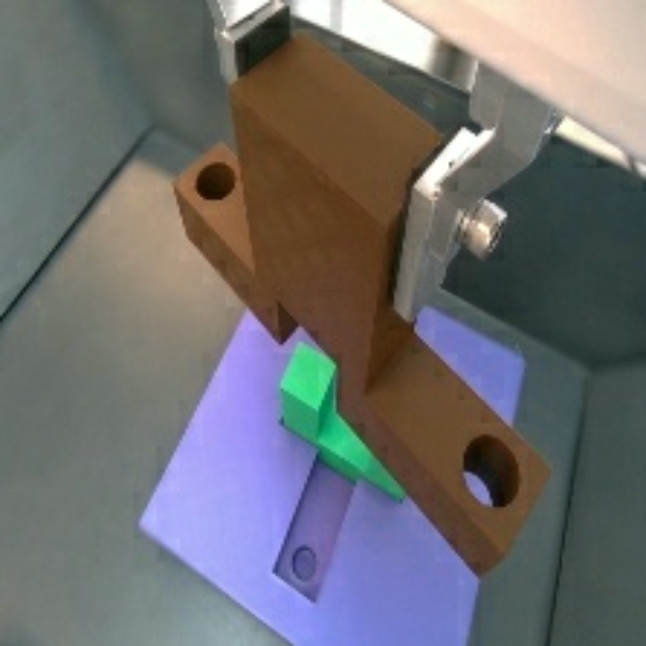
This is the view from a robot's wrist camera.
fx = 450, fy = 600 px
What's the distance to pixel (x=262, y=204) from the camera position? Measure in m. 0.151 meters
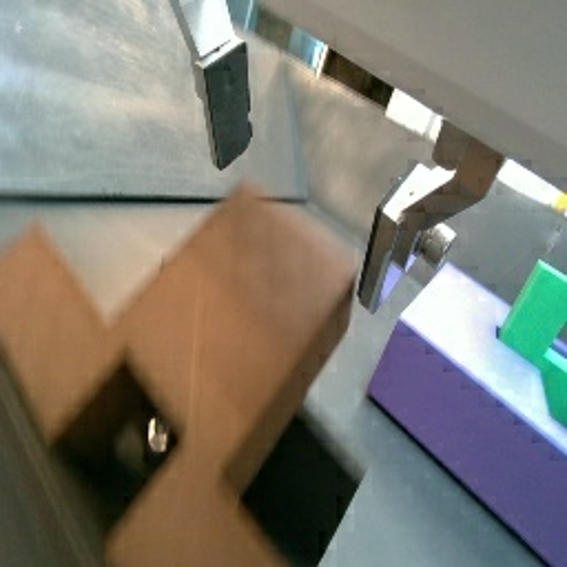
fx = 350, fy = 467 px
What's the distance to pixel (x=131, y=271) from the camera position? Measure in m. 0.246 meters
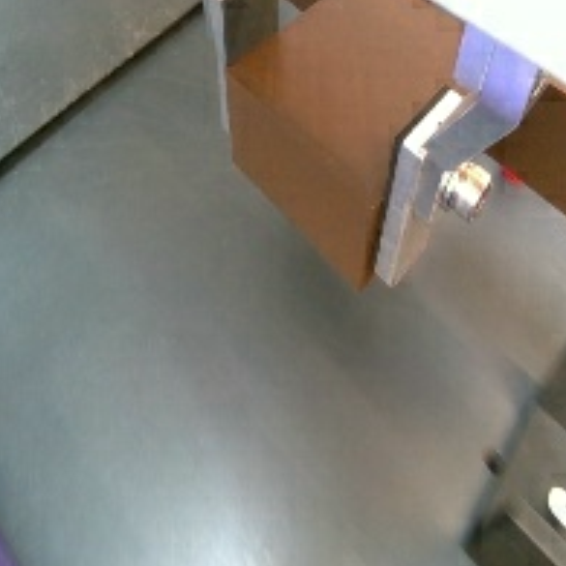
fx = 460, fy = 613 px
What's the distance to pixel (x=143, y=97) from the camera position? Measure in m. 0.284 meters
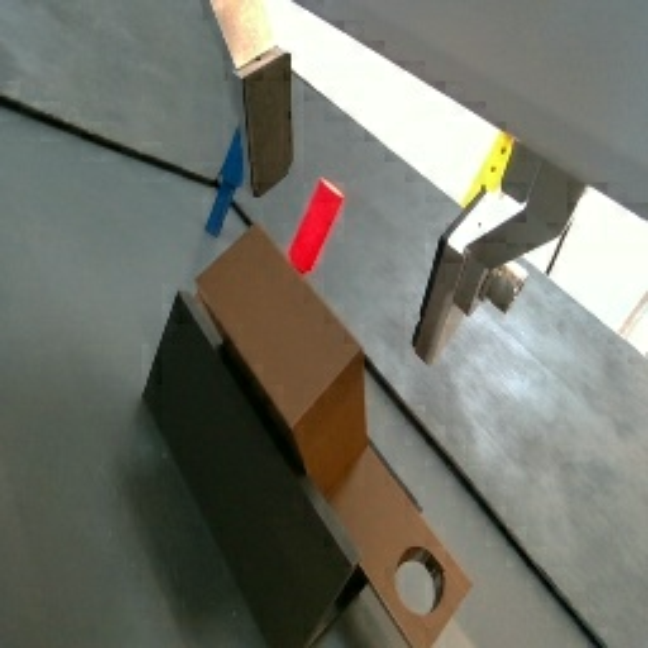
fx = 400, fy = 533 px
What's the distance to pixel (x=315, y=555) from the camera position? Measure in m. 0.139 meters
